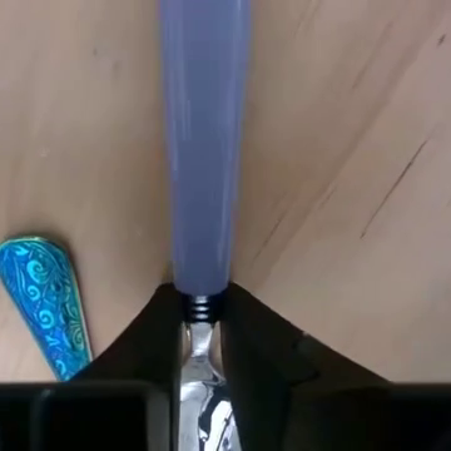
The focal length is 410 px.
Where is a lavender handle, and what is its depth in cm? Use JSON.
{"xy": [204, 24], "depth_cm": 7.3}
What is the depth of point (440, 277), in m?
0.103
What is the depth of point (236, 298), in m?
0.094
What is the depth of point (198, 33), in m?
0.074
